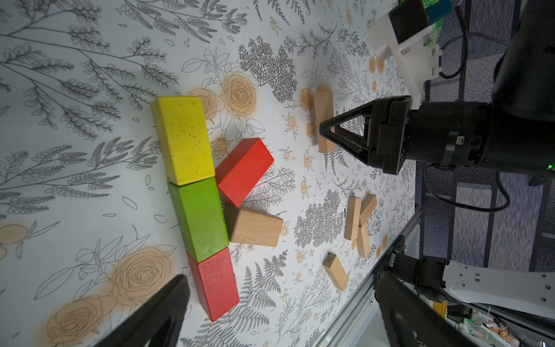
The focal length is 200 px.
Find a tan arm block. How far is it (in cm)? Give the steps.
Location: (353, 205)
Edges: (350, 239), (354, 197)
Span in the image = √((354 − 350)² + (239 − 197)²) = 42 px
Physical span ≈ 7.4 cm
Depth = focal length × physical span / span in the image = 200 × 7.4 / 42 = 35.2 cm
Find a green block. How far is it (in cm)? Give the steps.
Location: (195, 198)
Edges: (191, 183), (208, 257)
Span in the image = √((208 − 191)² + (257 − 183)²) = 76 px
Physical span ≈ 6.0 cm
Depth = focal length × physical span / span in the image = 200 × 6.0 / 76 = 15.8 cm
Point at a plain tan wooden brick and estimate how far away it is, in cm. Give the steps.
Location: (253, 227)
Edges: (247, 243), (254, 210)
Span in the image = √((254 − 247)² + (243 − 210)²) = 34 px
Physical span ≈ 3.1 cm
Depth = focal length × physical span / span in the image = 200 × 3.1 / 34 = 18.2 cm
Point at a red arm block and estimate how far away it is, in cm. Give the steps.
Location: (241, 169)
Edges: (226, 157), (257, 182)
Span in the image = √((257 − 226)² + (182 − 157)²) = 40 px
Physical span ≈ 3.7 cm
Depth = focal length × physical span / span in the image = 200 × 3.7 / 40 = 18.5 cm
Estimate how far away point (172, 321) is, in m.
0.084
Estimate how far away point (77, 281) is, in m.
0.132
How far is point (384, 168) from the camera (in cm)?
19.5
